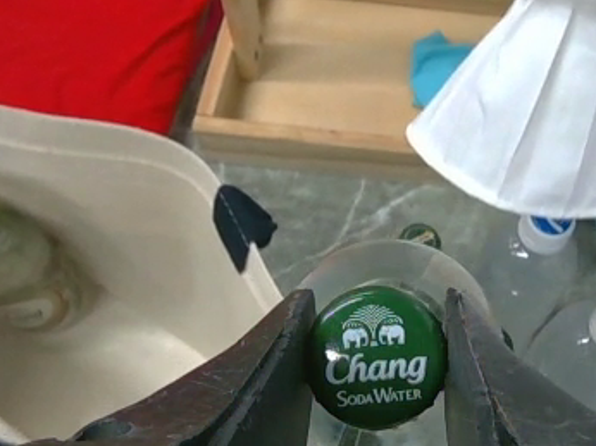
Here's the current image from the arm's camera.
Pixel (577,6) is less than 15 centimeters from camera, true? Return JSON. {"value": false}
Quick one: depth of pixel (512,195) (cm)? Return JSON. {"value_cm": 28.6}
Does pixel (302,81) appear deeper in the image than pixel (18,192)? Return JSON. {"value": true}
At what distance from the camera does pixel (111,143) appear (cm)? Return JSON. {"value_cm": 38.5}
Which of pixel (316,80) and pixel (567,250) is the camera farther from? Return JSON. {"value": "pixel (316,80)"}
